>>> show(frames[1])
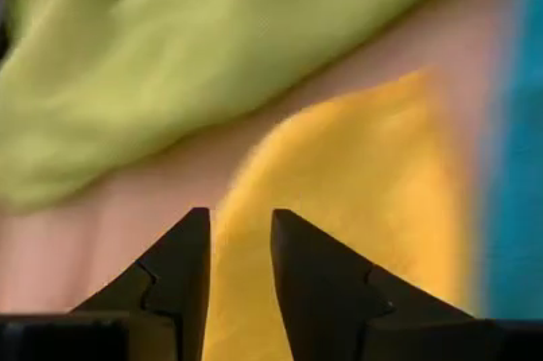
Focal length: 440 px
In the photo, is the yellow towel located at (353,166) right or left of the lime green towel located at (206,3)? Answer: right
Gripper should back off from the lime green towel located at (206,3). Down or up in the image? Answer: down
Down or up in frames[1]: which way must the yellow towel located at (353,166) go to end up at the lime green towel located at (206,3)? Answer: up
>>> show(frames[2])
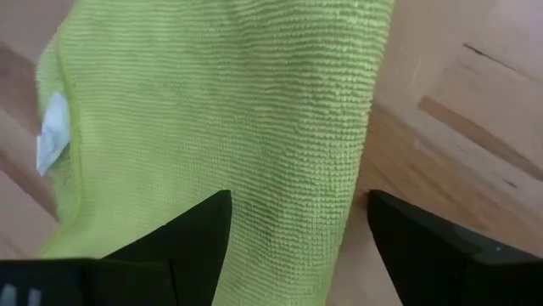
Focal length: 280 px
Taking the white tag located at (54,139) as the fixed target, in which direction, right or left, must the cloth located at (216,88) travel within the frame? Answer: left
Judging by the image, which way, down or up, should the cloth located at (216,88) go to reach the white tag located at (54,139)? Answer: down
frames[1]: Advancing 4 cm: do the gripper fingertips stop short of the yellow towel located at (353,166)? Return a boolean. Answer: true
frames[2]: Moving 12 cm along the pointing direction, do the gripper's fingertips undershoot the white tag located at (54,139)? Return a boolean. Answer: false
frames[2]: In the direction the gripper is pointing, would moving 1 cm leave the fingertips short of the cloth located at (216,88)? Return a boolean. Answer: true
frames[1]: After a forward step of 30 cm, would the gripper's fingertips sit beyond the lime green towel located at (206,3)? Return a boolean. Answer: true
